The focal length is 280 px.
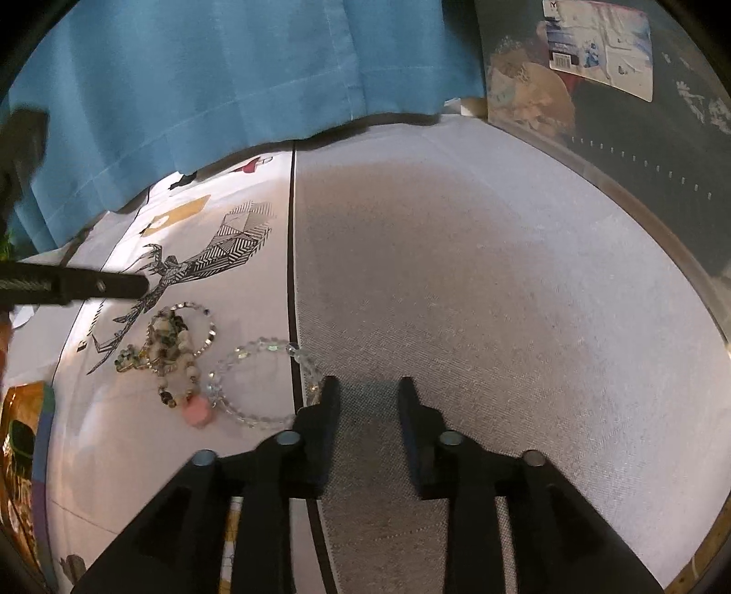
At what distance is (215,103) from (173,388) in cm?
41.0

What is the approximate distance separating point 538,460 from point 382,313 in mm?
116

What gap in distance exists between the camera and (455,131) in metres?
0.38

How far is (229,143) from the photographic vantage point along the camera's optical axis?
35.5 centimetres

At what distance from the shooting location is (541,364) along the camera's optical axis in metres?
0.13

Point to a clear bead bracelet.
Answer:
[256,384]

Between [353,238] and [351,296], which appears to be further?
[353,238]

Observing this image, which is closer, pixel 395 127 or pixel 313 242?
pixel 313 242

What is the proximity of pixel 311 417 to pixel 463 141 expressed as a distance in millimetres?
411

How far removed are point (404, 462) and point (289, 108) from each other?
0.43 metres

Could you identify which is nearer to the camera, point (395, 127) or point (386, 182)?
point (386, 182)

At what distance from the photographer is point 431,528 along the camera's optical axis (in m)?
0.09

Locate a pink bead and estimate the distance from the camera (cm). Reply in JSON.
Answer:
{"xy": [200, 414], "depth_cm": 13.2}

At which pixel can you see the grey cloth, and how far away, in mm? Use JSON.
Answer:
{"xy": [457, 274], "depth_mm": 174}

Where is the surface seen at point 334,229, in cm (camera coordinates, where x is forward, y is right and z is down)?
(22.4, -2.6, -6.6)

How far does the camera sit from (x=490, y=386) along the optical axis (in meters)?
0.12

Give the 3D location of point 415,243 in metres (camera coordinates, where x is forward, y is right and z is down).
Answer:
(0.199, 0.035, -0.048)

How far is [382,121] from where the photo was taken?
17.33 inches

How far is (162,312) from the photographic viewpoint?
18.9 centimetres

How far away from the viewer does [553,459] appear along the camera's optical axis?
0.09 meters
